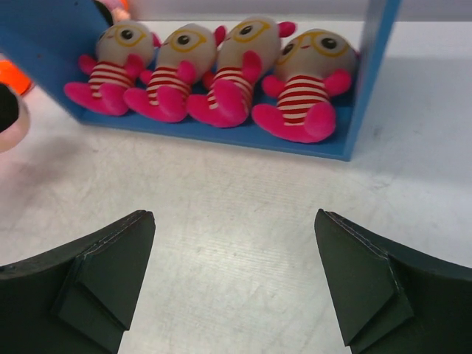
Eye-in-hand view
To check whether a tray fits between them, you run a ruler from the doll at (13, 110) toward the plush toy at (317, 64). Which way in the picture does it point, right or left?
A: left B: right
B
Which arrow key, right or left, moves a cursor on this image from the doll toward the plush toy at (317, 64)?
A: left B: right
B
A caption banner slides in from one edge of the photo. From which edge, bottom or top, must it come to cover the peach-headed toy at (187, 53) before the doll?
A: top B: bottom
A
